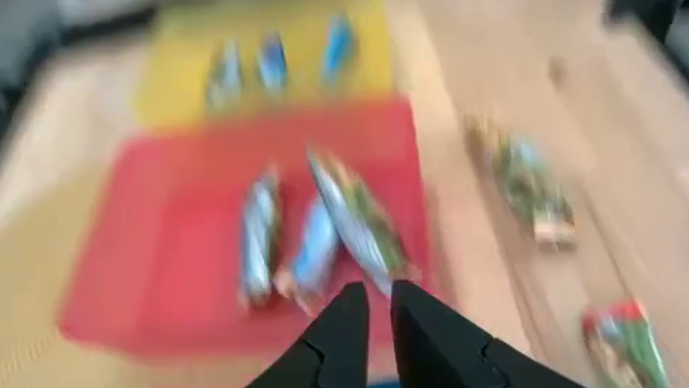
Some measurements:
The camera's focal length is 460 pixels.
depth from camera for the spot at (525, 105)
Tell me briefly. Looks like 42.2 centimetres.
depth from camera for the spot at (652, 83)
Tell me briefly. Looks like 40.7 centimetres.
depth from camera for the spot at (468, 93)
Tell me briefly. Looks like 44.6 centimetres.
